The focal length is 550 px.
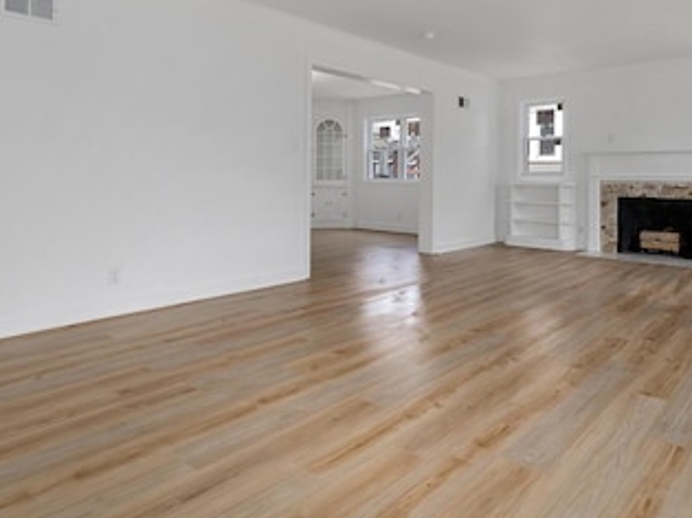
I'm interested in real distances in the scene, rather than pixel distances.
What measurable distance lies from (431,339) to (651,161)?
5.04m

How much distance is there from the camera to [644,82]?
22.2 feet

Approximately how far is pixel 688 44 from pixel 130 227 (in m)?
6.17

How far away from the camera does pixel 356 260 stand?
717 centimetres

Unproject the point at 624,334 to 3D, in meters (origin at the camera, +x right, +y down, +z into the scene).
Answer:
(1.90, 0.50, 3.63)

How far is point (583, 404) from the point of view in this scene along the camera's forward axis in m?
2.56

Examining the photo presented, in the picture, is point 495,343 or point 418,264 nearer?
point 495,343

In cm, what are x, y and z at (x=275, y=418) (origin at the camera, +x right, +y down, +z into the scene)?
(-28, 67, 260)

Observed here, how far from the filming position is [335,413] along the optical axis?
2614 mm

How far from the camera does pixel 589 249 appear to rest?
739 cm

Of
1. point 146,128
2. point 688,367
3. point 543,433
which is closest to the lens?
point 543,433

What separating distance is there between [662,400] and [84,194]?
12.7 feet

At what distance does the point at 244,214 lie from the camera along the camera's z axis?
5199 mm

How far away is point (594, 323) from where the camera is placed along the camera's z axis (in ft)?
12.8

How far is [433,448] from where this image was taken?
2.25 m

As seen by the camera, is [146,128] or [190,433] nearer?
[190,433]

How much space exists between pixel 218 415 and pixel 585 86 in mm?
6925

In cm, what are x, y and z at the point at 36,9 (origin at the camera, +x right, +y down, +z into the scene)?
(-205, -170, 379)

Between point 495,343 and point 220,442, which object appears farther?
point 495,343

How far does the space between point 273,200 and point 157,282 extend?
1294mm

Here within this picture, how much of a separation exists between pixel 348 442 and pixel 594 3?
4274 mm

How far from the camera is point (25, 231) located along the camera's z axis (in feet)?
13.0

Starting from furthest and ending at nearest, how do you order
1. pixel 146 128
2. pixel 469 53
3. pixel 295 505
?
pixel 469 53
pixel 146 128
pixel 295 505
